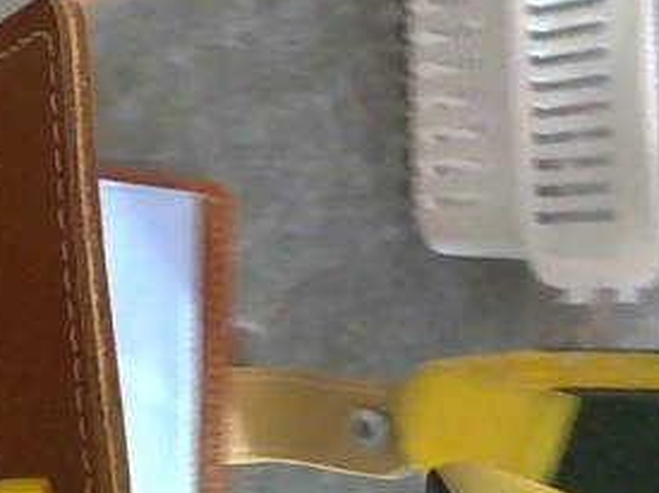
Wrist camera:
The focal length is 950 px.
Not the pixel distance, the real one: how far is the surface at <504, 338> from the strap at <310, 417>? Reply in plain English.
distance from the surface at <504, 338> to the strap at <310, 417> is roughly 12.8 centimeters

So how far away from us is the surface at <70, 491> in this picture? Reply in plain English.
Judging by eye, the surface at <70, 491> is 8.8 centimeters from the camera.

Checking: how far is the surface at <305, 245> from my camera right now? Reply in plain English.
The camera is separated from the surface at <305, 245> by 24.5 centimeters.

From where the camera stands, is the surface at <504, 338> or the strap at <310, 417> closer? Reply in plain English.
Of the surface at <504, 338> and the strap at <310, 417>, the shallower in depth is the strap at <310, 417>.

